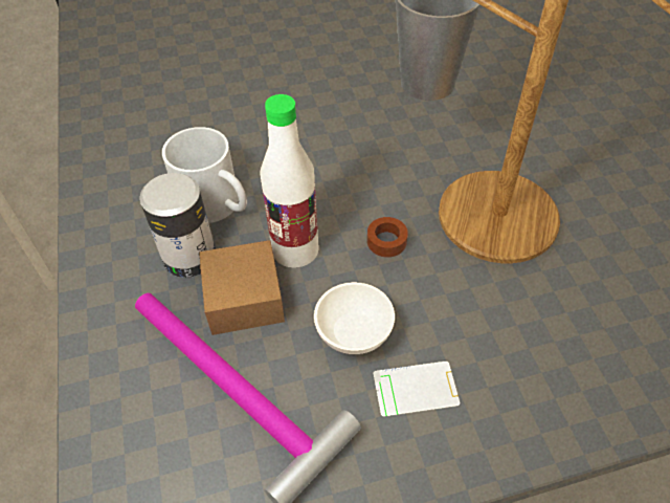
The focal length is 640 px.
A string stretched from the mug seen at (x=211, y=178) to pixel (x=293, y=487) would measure 38.3cm.
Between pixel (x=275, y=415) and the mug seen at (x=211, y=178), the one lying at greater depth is the mug seen at (x=211, y=178).
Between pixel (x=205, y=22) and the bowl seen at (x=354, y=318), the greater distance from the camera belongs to pixel (x=205, y=22).
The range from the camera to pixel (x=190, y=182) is 72.8cm.
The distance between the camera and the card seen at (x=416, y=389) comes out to 69.5cm.
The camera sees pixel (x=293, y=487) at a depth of 60.9cm.
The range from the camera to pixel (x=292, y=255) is 78.4cm.
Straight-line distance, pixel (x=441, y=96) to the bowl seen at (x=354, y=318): 27.7cm.
